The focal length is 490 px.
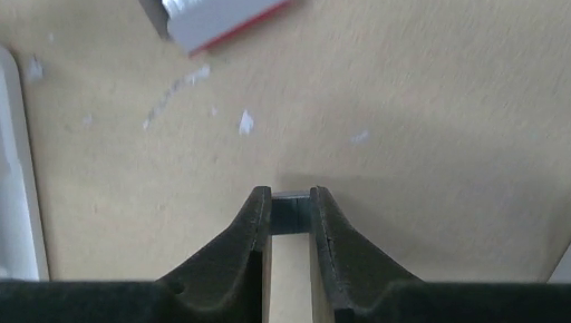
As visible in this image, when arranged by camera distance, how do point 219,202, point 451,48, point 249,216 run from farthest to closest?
point 219,202 > point 451,48 > point 249,216

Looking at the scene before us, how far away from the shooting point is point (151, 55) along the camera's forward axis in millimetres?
154

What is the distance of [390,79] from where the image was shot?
0.495 ft

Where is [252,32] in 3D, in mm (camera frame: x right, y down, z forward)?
(-10, -40, 150)

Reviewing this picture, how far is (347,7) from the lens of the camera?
0.14m

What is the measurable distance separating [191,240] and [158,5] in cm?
8.1

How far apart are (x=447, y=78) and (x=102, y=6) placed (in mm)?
110

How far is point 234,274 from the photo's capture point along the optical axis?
81mm

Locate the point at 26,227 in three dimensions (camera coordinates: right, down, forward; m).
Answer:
(-0.089, 0.023, 0.167)

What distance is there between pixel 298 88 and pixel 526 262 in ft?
0.33

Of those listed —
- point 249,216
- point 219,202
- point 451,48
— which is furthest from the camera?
point 219,202

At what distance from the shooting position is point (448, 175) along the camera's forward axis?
0.16m

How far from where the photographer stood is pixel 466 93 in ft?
0.49

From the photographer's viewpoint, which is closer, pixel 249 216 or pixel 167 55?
pixel 249 216

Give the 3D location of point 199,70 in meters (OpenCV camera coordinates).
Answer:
(-0.027, -0.029, 0.154)

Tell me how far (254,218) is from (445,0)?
0.287 feet

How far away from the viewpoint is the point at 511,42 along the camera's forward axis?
145mm

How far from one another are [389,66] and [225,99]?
0.05 metres

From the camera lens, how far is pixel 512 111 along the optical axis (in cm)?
15.1

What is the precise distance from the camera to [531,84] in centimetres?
14.8

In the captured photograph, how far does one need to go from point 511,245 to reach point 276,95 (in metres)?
0.10

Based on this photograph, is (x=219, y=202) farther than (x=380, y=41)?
Yes
